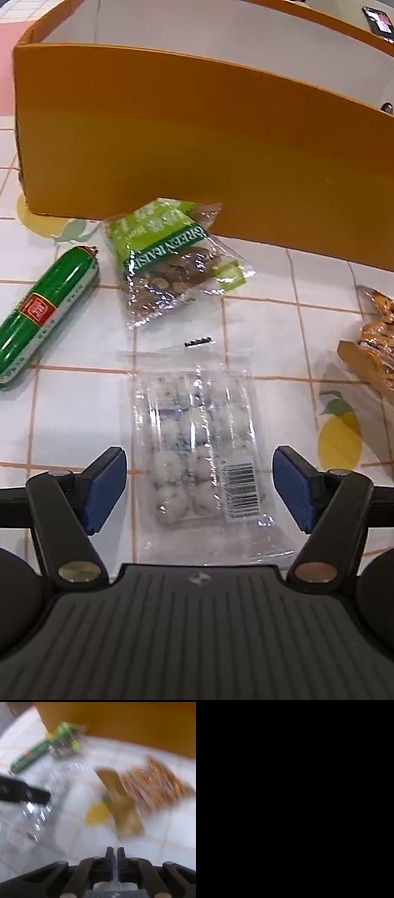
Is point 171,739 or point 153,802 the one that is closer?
point 153,802

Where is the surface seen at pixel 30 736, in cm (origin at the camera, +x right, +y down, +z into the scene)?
(-15.6, -14.5, 32.4)

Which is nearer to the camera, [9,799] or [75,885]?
[75,885]

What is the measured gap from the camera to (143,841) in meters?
0.17

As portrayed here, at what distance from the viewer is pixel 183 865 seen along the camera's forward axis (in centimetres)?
14.4

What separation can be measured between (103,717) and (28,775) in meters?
0.15

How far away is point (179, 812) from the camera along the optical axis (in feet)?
0.58

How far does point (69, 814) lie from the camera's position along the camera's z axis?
20.3 cm

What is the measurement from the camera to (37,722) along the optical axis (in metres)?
0.35

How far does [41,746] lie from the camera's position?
0.853 feet

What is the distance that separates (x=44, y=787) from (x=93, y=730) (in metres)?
0.12

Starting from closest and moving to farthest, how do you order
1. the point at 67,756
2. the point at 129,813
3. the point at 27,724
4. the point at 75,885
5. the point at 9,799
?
1. the point at 75,885
2. the point at 9,799
3. the point at 129,813
4. the point at 67,756
5. the point at 27,724

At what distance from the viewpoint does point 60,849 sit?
0.18 meters

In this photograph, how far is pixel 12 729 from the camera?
1.228 feet

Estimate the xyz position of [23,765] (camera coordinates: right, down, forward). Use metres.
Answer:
(-0.131, -0.062, 0.259)

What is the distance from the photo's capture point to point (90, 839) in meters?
0.18

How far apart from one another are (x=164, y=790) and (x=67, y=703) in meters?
0.20

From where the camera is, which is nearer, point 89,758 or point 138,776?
point 138,776

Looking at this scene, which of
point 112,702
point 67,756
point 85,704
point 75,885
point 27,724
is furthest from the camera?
point 27,724

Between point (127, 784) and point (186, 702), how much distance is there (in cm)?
12.8

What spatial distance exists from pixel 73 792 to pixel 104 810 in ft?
0.17

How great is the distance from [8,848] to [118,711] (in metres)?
0.24

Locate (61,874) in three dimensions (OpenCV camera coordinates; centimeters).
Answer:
(-2.0, 3.8, 7.7)
